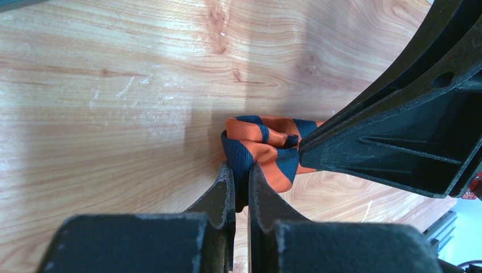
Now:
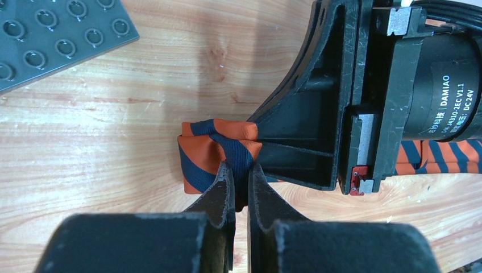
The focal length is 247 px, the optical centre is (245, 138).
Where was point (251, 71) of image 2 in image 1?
[254, 43]
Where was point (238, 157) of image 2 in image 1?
moved
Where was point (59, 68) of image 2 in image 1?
out of view
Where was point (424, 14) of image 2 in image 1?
out of view
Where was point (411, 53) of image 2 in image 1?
out of view
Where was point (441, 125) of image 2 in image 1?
moved
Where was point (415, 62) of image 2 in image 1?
out of view
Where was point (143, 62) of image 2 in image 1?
[123, 18]
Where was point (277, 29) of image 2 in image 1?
out of view
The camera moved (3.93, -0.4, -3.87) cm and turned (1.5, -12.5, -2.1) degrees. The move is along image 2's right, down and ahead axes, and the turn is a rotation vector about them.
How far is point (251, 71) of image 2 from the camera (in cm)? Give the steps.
Same point in image 1: (254, 43)
Lens distortion: small
Without the rotation = (254, 43) rotated by (-1.5, 12.5, 2.1) degrees = (312, 49)
Shift in x = 312 - 251 = 61 px
Pixels from centre = 312 - 245 = 67 px
Depth = (focal length * move right - pixels from centre * move ahead) / shift = (247 * 3.93 - 67 * (-3.87)) / 61 = (970.71 - (-259.29)) / 61 = 1230 / 61 = 20.2 cm
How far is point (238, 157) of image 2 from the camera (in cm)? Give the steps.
Same point in image 1: it moved, so can't triangulate
Depth by eye ~ 13.1 cm
